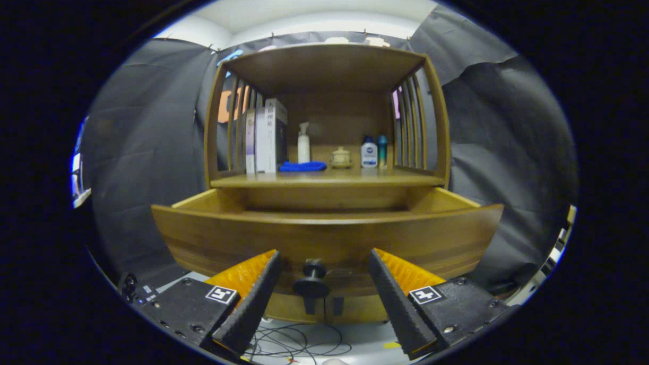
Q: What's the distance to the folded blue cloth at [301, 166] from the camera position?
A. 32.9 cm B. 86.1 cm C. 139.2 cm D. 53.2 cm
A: D. 53.2 cm
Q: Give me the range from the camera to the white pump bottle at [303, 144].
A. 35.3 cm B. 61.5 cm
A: B. 61.5 cm
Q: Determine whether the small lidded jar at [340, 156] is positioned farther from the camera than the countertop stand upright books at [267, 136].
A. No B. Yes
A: B. Yes
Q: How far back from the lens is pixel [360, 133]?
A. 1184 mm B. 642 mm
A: B. 642 mm
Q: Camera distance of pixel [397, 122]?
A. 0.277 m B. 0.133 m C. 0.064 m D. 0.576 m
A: D. 0.576 m
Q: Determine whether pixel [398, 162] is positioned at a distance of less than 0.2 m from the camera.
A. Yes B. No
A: B. No
